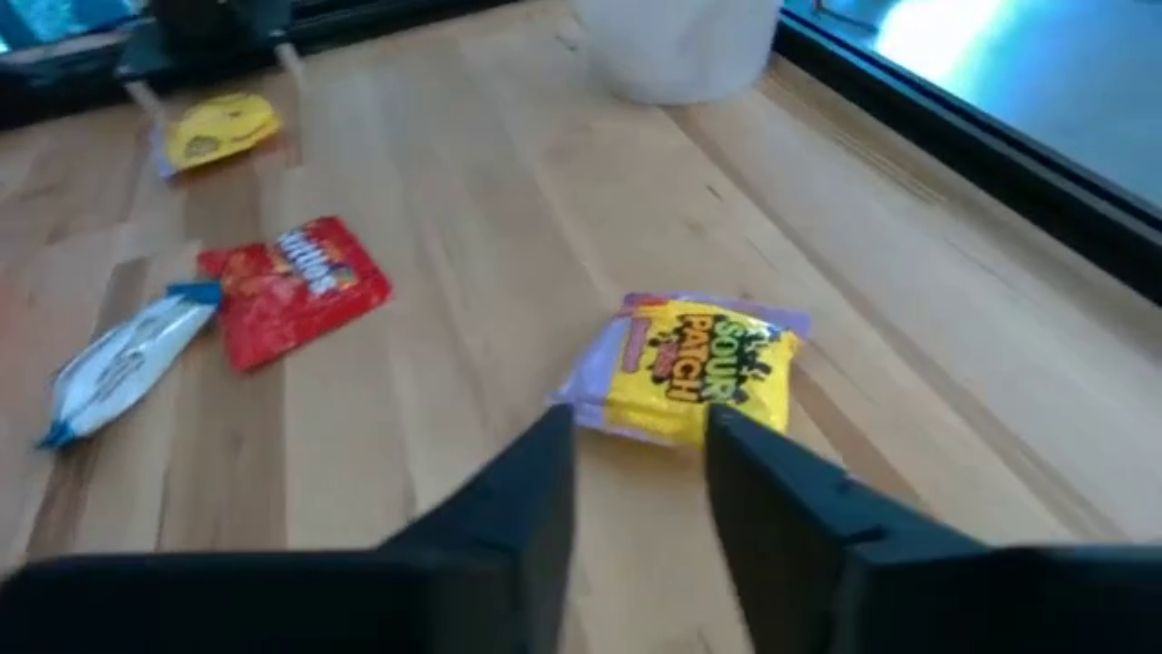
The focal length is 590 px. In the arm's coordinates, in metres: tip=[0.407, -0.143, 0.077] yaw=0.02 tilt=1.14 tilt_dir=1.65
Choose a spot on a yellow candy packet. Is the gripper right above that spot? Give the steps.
Yellow candy packet: at (690, 366)
Going straight down, the gripper lands at: (663, 597)
Error right in the image ≈ 0.015 m
Error up in the image ≈ 0.067 m
Image right, in the arm's axes = (cos(yaw), sin(yaw)) = (cos(0.02), sin(0.02)) = (1.000, 0.020)
Image up, in the arm's axes = (-sin(yaw), cos(yaw)) = (-0.020, 1.000)
Move = error right × image right + error up × image up = 0.015 × (1.000, 0.020) + 0.067 × (-0.020, 1.000) = (0.014, 0.067) m
Goal = tip + move = (0.407, -0.143) + (0.014, 0.067) = (0.421, -0.076) m
Distance to move = √(0.014² + 0.067²) = 0.068 m
Lined up (within 0.02 m)? 0.068 ≥ 0.02, so no
